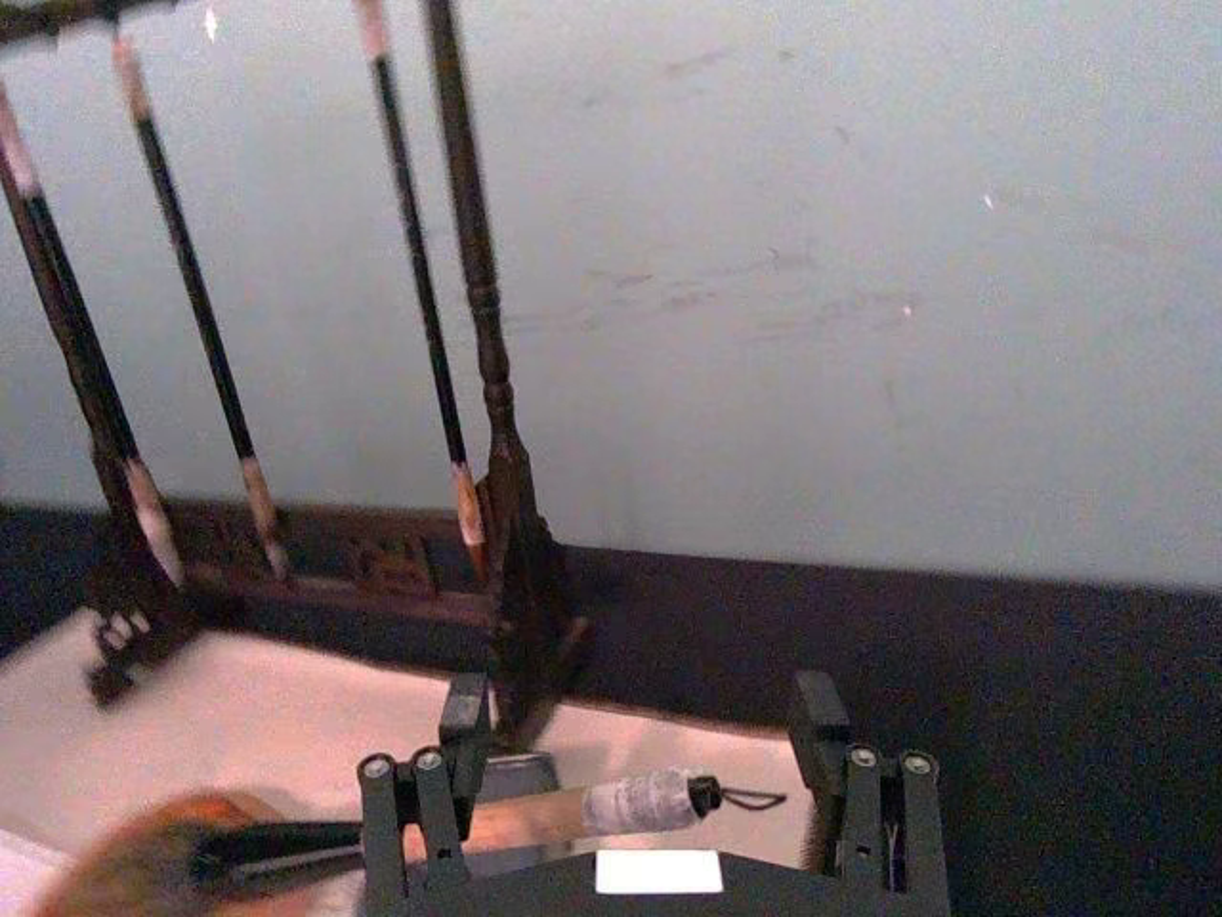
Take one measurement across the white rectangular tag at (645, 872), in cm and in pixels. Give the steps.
Real span ~ 1.6 cm
Endpoints: (596, 872), (720, 872)
Span in the image = 720 - 596 = 124 px
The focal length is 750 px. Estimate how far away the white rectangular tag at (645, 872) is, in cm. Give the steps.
Distance from the camera = focal length * real span / span in the image = 750 * 1.6 / 124 = 9.7 cm
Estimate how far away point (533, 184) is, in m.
0.439
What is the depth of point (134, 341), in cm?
61.3
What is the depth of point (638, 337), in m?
0.454
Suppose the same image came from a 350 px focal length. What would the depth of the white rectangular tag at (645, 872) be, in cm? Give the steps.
Distance from the camera = focal length * real span / span in the image = 350 * 1.6 / 124 = 4.5 cm
